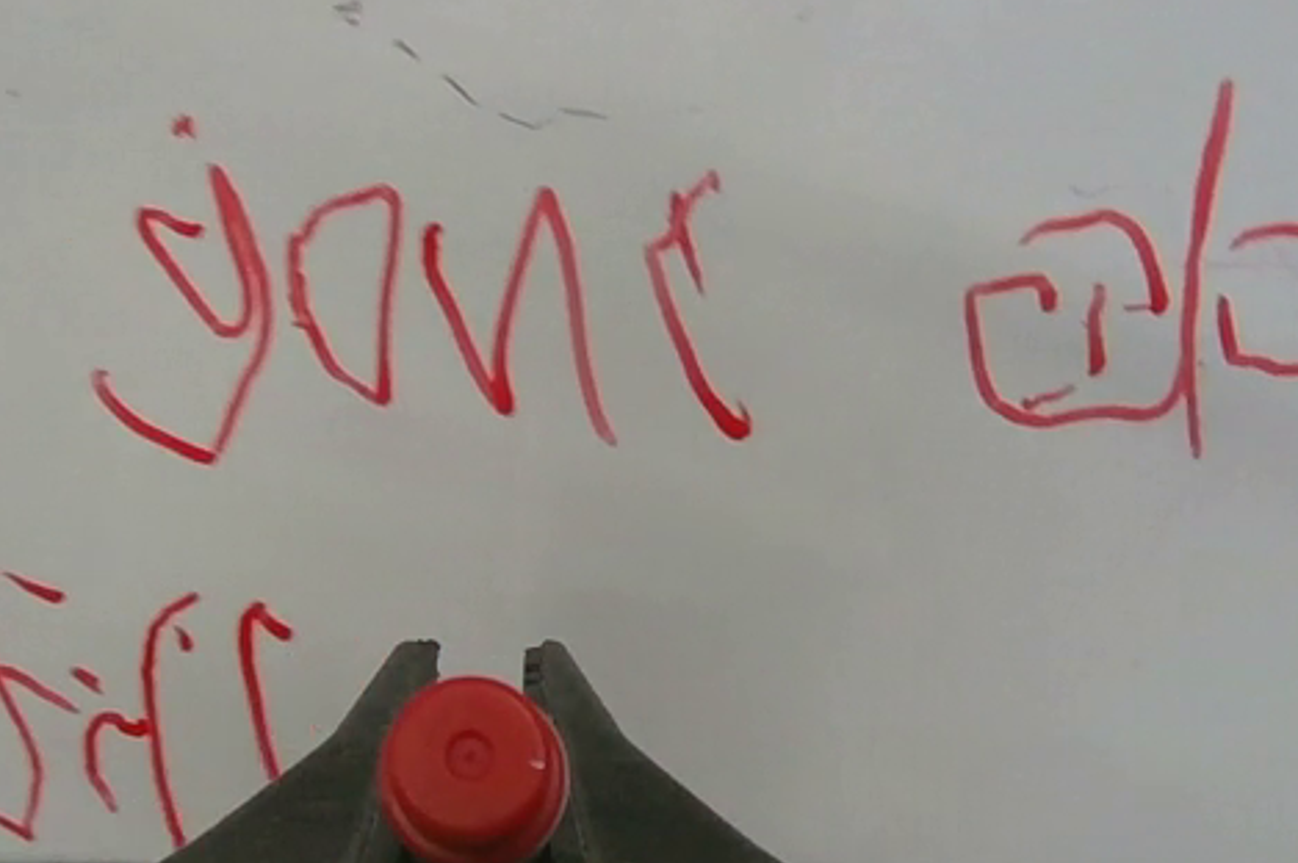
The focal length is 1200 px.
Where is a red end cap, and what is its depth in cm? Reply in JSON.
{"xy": [471, 759], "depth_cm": 9.7}
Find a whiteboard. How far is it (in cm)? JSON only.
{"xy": [1041, 435], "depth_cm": 19.1}
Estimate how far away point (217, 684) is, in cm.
22.2
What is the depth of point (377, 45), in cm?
17.6
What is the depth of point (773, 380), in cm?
19.1
